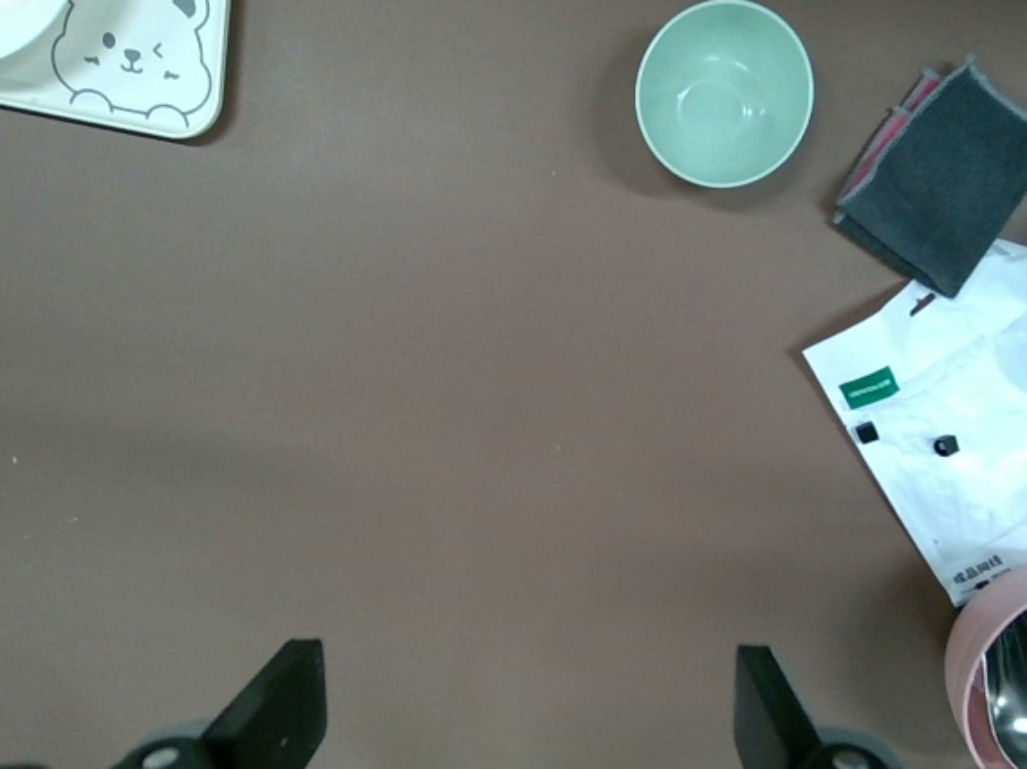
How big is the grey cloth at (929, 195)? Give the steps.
Physical size: about 14.3 cm
Opposite edges: (884, 260), (1001, 94)
Apparent size = sqrt((1001 - 884)^2 + (260 - 94)^2) = 203 px
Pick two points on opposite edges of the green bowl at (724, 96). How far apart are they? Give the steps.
Physical size: about 12.1 cm
Opposite edges: (636, 92), (813, 92)
Apparent size = 813 - 636 = 177 px
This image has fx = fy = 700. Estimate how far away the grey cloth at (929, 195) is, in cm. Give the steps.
Depth = focal length * physical size / apparent size = 700 * 14.3 / 203 = 49.3 cm
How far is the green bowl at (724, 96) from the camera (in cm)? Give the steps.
Depth = focal length * physical size / apparent size = 700 * 12.1 / 177 = 47.9 cm
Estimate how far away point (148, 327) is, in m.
0.551
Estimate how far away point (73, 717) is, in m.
0.617
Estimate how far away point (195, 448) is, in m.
0.570
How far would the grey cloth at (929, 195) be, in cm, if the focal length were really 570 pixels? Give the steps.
Depth = focal length * physical size / apparent size = 570 * 14.3 / 203 = 40.2 cm
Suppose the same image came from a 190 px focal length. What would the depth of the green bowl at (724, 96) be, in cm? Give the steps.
Depth = focal length * physical size / apparent size = 190 * 12.1 / 177 = 13.0 cm
